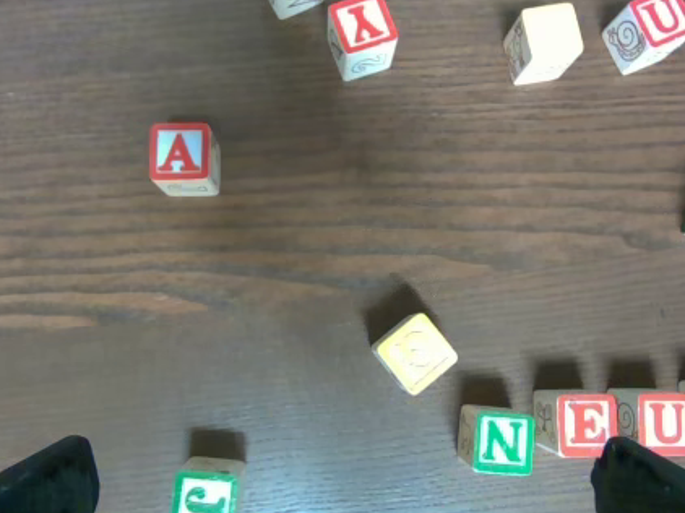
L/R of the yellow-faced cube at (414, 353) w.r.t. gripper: Right.
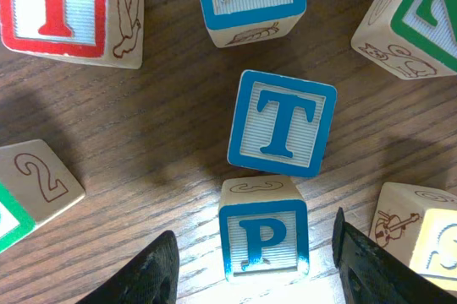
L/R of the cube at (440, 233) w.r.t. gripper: Right.
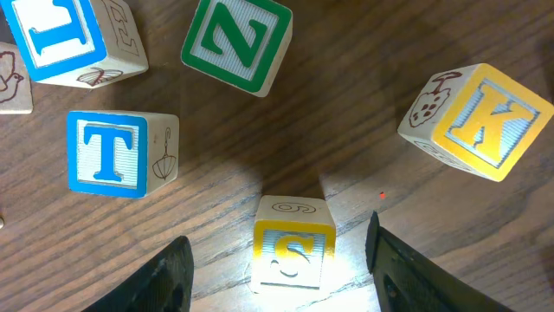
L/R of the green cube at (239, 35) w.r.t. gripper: Left.
